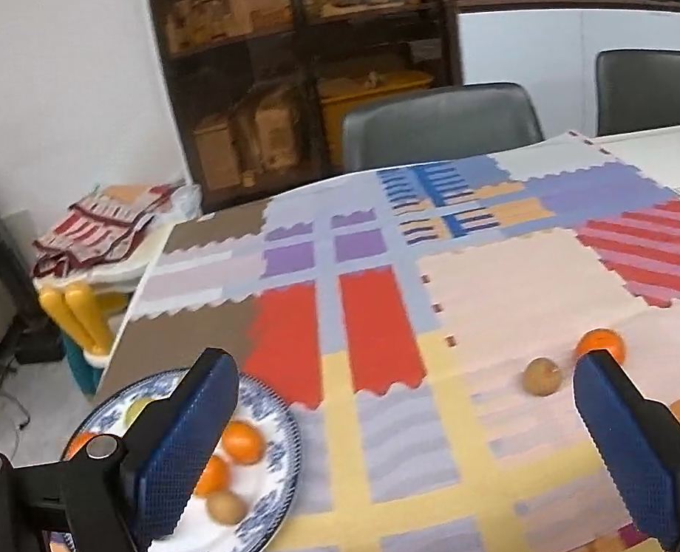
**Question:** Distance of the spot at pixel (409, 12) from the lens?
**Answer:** I'd say 1.161 metres.

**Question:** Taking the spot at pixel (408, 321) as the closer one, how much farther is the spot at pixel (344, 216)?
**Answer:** It's 0.205 metres deeper.

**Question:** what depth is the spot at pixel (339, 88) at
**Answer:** The depth is 1.280 metres.

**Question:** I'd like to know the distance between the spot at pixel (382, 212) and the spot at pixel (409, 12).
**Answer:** Close to 0.886 metres.

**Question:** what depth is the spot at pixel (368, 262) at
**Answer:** About 0.513 metres from the camera.

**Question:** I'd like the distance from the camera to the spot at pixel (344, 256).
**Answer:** About 0.533 metres from the camera.

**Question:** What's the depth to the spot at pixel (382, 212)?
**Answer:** It's roughly 0.610 metres from the lens.

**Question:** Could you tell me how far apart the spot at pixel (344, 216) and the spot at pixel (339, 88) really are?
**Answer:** Roughly 0.813 metres in a straight line.

